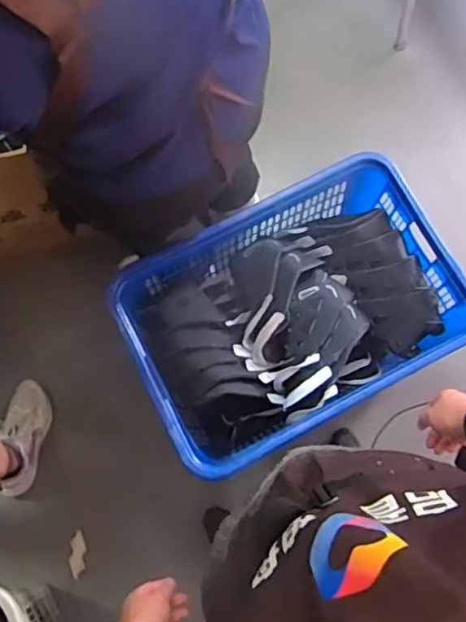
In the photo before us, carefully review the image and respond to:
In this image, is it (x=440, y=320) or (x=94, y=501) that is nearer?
(x=440, y=320)

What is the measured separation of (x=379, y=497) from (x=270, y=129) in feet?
5.148

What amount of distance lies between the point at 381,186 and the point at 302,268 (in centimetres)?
29.2

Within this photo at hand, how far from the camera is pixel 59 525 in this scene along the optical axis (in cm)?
162.5

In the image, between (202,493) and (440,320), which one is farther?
(202,493)

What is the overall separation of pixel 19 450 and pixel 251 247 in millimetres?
775

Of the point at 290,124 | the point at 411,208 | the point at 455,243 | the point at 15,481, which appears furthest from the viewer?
the point at 455,243

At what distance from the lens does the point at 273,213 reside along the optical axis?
1527mm

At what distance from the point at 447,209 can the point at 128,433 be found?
1270mm

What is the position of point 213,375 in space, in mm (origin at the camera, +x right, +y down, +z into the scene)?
(-43, 149, 1407)

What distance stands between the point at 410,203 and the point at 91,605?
4.220 ft

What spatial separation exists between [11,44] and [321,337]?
98.7cm

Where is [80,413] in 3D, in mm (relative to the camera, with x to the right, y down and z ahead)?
(-414, 277, 1668)

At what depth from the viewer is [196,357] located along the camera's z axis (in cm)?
141.9

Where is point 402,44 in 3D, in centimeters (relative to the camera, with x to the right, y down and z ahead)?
(56.0, -87.9, 197.4)

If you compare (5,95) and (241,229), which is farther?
(241,229)

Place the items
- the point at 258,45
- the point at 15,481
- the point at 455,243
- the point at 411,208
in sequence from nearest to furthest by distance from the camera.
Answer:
the point at 258,45, the point at 411,208, the point at 15,481, the point at 455,243

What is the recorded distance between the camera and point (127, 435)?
165.6cm

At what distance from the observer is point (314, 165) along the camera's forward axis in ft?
6.267

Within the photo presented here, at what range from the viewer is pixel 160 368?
1408 millimetres

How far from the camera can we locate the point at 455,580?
1.077 feet

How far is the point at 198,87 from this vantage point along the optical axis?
0.786 meters

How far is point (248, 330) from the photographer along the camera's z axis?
4.665 ft
